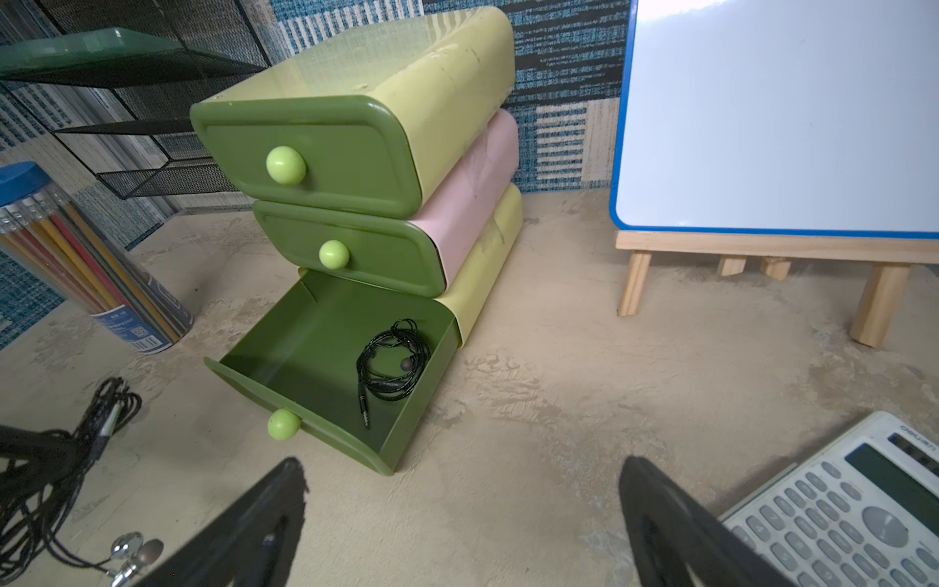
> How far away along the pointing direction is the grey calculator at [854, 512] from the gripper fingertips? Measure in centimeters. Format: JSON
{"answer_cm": 6.0}
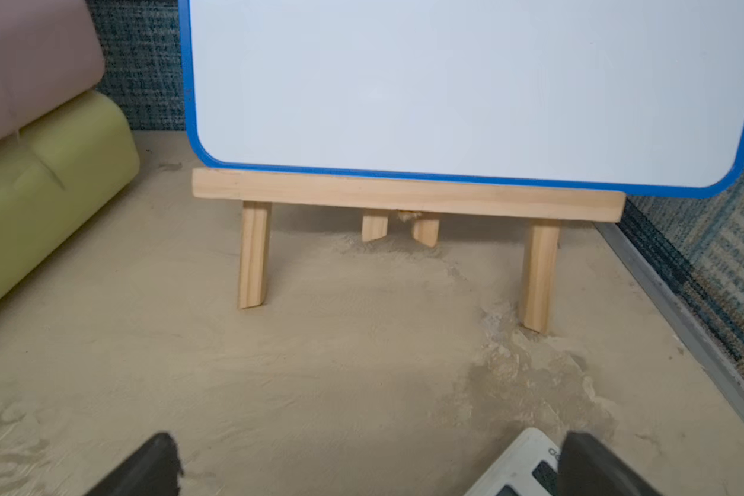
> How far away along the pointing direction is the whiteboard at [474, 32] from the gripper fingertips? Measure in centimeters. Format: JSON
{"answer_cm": 16.0}
